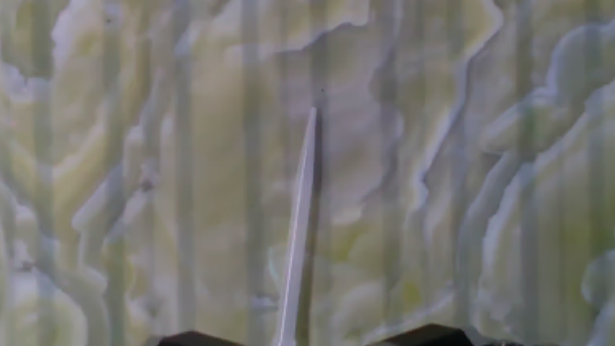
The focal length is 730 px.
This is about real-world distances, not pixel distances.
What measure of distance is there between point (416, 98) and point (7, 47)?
23.7 cm

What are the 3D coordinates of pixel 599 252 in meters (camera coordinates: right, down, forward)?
(0.171, 0.046, 0.429)

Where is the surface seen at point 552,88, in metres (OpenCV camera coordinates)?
(0.143, -0.049, 0.423)

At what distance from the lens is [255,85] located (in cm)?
42.3

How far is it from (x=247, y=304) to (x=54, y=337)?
11.2cm

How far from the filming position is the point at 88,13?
421 millimetres

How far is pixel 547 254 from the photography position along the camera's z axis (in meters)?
0.43

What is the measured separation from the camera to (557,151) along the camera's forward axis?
16.74 inches

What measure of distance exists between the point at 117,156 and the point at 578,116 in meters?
0.27

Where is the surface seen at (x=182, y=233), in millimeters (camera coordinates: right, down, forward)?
(-72, 35, 429)

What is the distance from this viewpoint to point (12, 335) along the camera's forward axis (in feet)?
1.42

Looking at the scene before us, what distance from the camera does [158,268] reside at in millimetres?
430

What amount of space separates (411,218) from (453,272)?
0.130 feet

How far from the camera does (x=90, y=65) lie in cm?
42.3

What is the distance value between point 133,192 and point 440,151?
0.18 meters

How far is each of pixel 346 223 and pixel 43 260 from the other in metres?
0.18

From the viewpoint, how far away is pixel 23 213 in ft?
1.41

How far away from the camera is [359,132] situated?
0.42 meters
